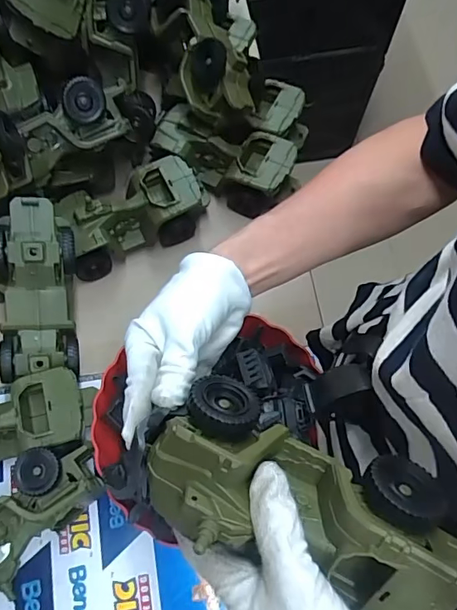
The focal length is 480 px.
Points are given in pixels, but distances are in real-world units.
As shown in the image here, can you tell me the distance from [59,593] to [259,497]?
1.096ft

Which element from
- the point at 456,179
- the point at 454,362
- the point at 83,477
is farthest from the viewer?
the point at 83,477

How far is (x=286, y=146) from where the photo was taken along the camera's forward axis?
1.985ft

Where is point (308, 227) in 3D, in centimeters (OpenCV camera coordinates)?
(5.9, -5.6, 37.3)

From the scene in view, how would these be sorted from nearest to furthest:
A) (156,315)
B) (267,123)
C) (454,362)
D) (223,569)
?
1. (454,362)
2. (223,569)
3. (156,315)
4. (267,123)

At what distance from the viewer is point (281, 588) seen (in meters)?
0.23

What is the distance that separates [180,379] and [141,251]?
1.078ft

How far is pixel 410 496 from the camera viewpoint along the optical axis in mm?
265

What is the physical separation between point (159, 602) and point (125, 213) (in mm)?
422

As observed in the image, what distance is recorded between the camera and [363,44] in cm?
123.9

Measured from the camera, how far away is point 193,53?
22.12 inches

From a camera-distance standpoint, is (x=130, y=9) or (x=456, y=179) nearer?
(x=456, y=179)

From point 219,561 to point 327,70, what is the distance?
49.41 inches

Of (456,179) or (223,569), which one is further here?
(456,179)

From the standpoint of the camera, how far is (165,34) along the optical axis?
60.4cm

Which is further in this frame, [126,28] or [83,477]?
[126,28]

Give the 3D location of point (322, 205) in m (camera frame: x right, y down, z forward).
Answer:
(0.069, -0.072, 0.374)

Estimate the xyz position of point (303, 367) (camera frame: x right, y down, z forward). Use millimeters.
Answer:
(77, 67, 504)

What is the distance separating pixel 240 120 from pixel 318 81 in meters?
0.80

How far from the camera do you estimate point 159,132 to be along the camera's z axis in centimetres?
60.4

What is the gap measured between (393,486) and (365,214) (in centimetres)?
20.3

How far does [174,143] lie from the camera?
1.957 ft

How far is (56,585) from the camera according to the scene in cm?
45.1
